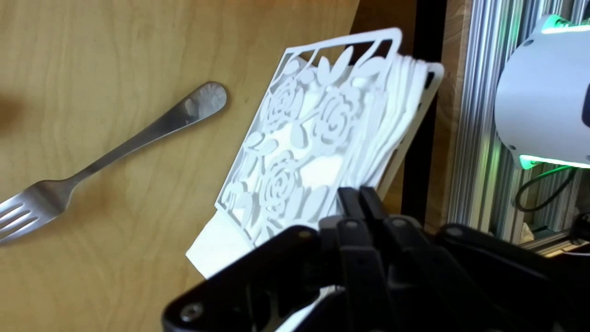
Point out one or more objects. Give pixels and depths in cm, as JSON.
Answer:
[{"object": "fork", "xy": [138, 138], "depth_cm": 26.4}, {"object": "white rose-cut holder", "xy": [329, 121], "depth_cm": 19.3}]

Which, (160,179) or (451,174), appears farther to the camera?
(451,174)

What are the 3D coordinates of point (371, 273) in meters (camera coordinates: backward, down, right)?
(-0.092, 0.029, 0.020)

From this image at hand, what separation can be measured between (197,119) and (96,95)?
7.4 cm

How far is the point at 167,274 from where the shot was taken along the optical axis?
30.6cm

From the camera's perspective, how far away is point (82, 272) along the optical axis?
276 mm

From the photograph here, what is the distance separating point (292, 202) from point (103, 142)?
0.162 m

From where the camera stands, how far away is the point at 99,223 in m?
0.272

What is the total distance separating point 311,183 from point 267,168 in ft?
0.193

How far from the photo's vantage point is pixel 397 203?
55.6 centimetres

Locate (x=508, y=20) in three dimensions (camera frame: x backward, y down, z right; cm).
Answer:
(-38.2, -16.7, 23.8)

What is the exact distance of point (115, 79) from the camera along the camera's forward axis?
25.2 centimetres

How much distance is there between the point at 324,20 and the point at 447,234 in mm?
250

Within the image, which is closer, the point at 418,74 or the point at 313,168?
the point at 418,74

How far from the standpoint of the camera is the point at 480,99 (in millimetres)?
403

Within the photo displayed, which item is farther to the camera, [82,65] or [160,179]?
[160,179]

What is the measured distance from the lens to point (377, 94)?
0.170 metres

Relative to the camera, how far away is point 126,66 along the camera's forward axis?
253 mm
